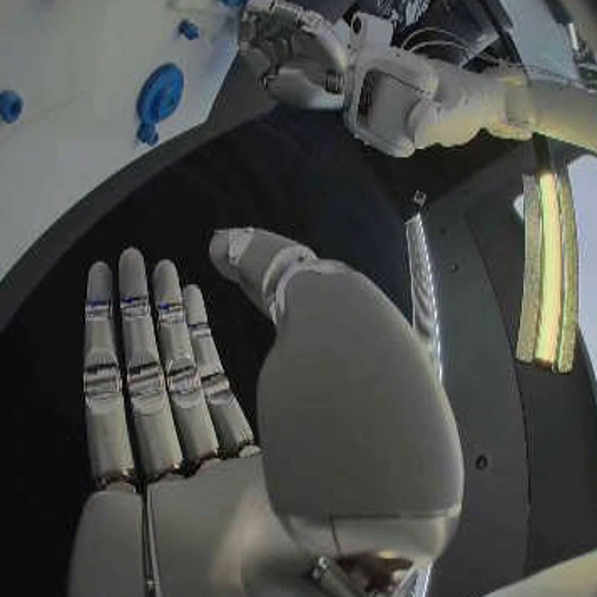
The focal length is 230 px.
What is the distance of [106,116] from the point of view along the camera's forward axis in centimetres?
12.9

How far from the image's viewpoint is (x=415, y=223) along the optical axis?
2858mm

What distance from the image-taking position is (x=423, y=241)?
8.560 feet

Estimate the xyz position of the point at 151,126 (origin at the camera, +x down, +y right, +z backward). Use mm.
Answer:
(-160, -155, -188)

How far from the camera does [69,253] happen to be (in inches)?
7.11

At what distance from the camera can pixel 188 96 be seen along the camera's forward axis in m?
0.233

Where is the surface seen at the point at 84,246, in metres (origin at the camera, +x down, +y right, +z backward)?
(-0.062, -0.268, -0.199)

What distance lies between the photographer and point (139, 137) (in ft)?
0.628

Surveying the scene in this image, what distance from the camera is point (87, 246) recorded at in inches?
7.98

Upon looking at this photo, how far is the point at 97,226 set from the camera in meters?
0.215

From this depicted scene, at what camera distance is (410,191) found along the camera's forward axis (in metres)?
2.718
